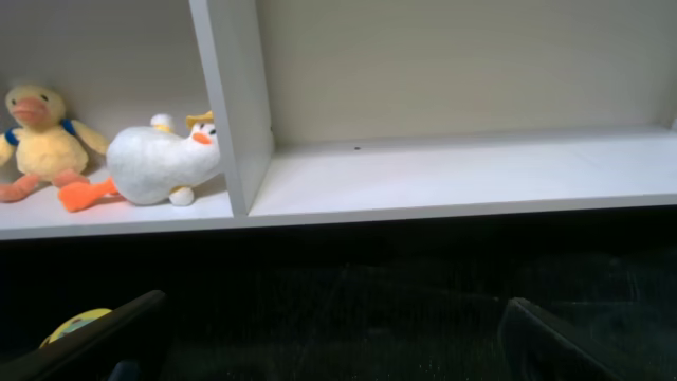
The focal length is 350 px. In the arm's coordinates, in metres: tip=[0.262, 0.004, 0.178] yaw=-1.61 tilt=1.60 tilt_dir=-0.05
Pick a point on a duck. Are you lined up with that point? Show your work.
Duck: at (43, 138)
Spot straight below the gripper: below the picture
Error right in the picture ~ -0.331 m
Error up in the picture ~ 0.288 m
Picture right, in the arm's axes = (cos(yaw), sin(yaw)) = (cos(-1.61), sin(-1.61)) = (-0.039, -0.999)
Picture up, in the arm's axes = (-sin(yaw), cos(yaw)) = (0.999, -0.039)
Move = error right * picture right + error up * picture up = -0.331 * (-0.039, -0.999) + 0.288 * (0.999, -0.039) = (0.301, 0.319) m
New position = tip + move = (0.262, 0.004) + (0.301, 0.319) = (0.563, 0.323) m
Length of the move = sqrt(0.301**2 + 0.319**2) = 0.439 m
Lined up (within 0.02 m)? 0.439 >= 0.02, so no
